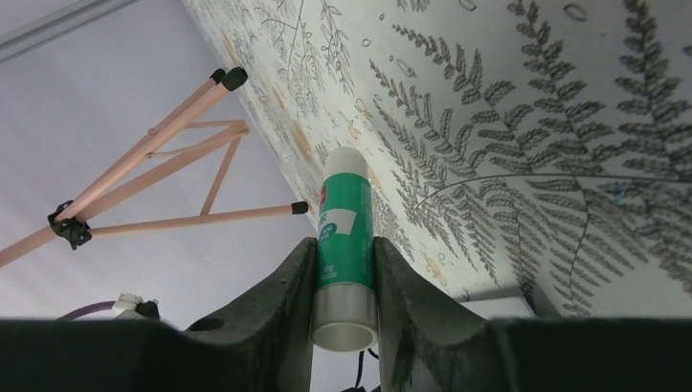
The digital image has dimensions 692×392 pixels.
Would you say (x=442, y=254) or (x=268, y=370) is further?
(x=442, y=254)

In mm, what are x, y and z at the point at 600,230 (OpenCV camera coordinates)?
(54, 7, 87)

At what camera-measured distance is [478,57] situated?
0.299ft

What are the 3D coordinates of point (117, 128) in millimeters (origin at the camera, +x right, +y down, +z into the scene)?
(-419, -123, 754)

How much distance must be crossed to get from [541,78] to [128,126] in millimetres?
817

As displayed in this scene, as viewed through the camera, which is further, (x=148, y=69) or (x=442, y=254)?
(x=148, y=69)

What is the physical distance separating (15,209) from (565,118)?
0.90 m

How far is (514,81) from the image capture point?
85mm

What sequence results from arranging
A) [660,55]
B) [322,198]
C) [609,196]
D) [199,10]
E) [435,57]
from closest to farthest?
[660,55]
[609,196]
[435,57]
[322,198]
[199,10]

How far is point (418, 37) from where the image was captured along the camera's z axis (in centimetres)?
10.8

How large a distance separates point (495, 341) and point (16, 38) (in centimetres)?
91.3

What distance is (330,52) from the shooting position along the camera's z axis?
0.18 m

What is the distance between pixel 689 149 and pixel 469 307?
0.14 m

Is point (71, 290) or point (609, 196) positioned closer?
point (609, 196)

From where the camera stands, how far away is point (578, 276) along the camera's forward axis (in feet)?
0.34

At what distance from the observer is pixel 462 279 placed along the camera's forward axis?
182 mm

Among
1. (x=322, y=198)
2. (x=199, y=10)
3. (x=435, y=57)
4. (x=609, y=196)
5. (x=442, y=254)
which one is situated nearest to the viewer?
(x=609, y=196)

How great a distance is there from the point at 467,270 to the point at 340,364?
0.86 m

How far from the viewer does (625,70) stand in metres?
0.06

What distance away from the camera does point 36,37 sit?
0.70 m

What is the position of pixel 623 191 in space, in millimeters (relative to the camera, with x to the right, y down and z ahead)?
(51, -1, 75)

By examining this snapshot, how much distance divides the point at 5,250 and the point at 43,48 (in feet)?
1.24

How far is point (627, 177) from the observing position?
0.239 feet
